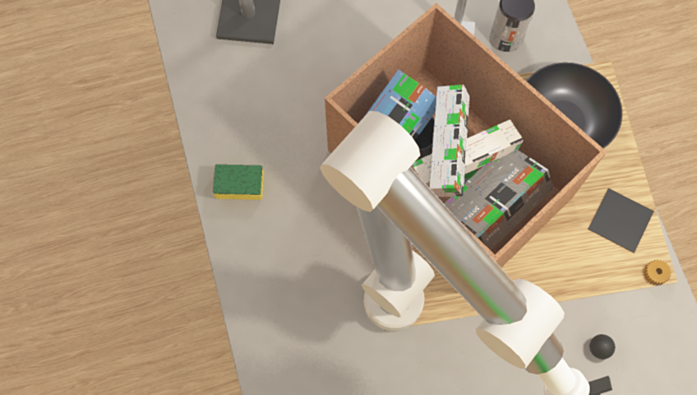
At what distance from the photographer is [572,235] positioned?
1522 millimetres

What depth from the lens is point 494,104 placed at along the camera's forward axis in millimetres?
1509

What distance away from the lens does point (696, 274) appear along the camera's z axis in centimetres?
220.2

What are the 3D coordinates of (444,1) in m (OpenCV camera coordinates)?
(0.192, -0.394, 1.688)

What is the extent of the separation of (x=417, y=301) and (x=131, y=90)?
4.212 feet

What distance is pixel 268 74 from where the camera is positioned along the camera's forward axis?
5.360ft

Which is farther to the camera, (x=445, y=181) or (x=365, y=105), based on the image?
(x=365, y=105)

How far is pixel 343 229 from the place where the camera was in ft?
5.015

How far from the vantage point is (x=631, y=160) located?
61.84 inches

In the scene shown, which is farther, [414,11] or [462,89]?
[414,11]

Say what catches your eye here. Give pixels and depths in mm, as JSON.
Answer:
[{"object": "ball", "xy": [602, 346], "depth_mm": 1416}, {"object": "box", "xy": [500, 197], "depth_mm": 1430}]

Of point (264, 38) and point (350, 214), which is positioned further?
point (264, 38)

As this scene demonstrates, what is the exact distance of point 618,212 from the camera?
1.532m

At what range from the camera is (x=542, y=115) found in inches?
55.24

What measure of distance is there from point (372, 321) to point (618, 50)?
1.370 m

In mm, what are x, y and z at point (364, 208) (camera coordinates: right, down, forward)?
(19, 13, 979)

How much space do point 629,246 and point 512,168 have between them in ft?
0.876

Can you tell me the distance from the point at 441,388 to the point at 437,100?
0.489 metres
